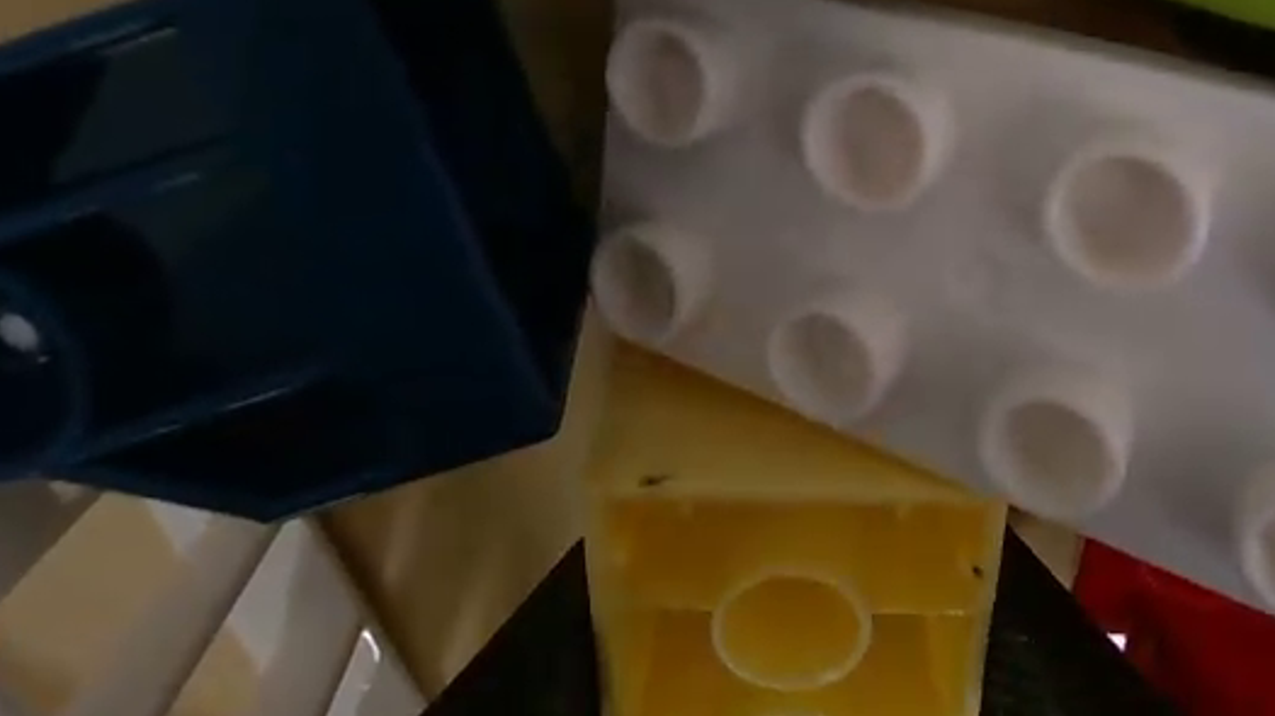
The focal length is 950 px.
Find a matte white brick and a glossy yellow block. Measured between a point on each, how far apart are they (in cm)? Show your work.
Matte white brick: at (979, 285), depth: about 6.0 cm
Glossy yellow block: at (790, 634), depth: about 7.3 cm
Difference across the image: about 3.0 cm
Depth difference = 7.3 - 6.0 = 1.3 cm
Distance = sqrt(difference across the image^2 + depth difference^2) = sqrt(3.0^2 + 1.3^2) = 3.3 cm
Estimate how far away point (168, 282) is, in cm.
6.2
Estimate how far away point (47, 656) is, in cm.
12.7
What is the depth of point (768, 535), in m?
0.070
